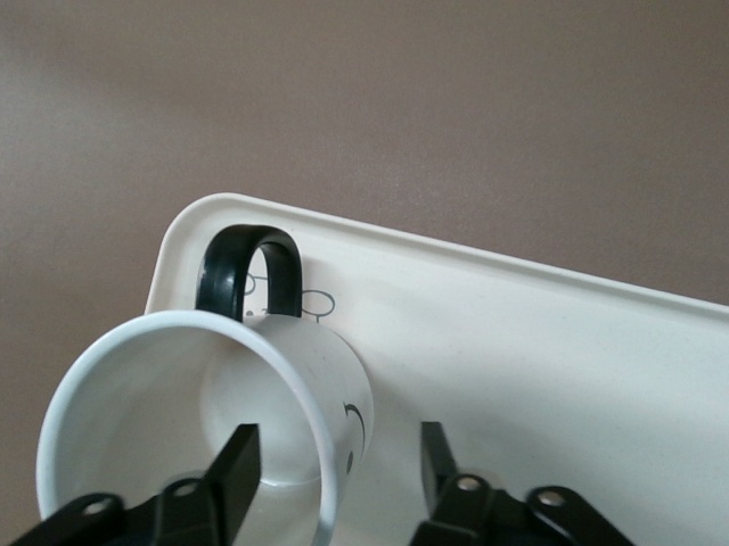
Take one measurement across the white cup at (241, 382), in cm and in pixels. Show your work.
True span ≈ 10.9 cm
Opposite edges: (76, 361), (372, 400)
Span in pixels = √((372 − 76)² + (400 − 361)²) = 299 px
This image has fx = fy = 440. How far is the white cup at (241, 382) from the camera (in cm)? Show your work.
Depth = focal length × true span / span in pixels = 440 × 10.9 / 299 = 16.0 cm
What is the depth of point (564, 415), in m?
0.184
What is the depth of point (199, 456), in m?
0.197
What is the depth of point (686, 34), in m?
0.185
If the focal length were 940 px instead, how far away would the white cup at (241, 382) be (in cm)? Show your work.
Depth = focal length × true span / span in pixels = 940 × 10.9 / 299 = 34.3 cm
